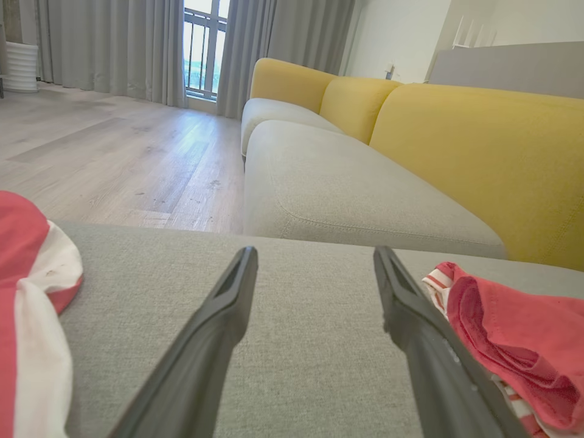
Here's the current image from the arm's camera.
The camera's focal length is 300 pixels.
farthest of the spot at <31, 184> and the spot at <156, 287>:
the spot at <31, 184>
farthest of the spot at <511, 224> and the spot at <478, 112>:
the spot at <478, 112>
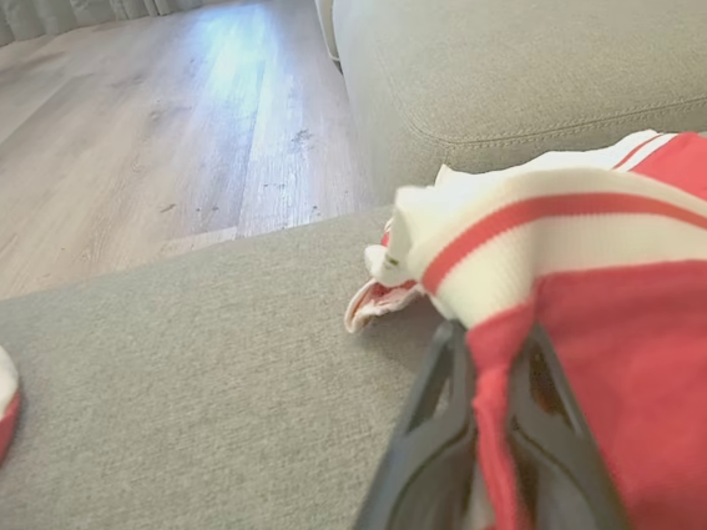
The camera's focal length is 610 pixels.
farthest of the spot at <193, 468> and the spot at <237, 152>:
the spot at <237, 152>
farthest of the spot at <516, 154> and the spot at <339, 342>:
the spot at <516, 154>
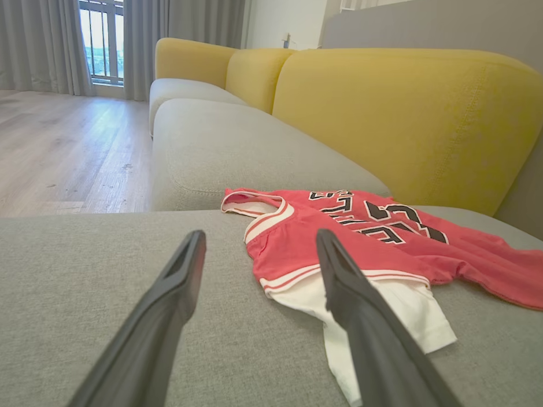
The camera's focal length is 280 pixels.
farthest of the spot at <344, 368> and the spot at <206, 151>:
the spot at <206, 151>
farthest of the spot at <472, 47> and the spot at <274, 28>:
the spot at <274, 28>
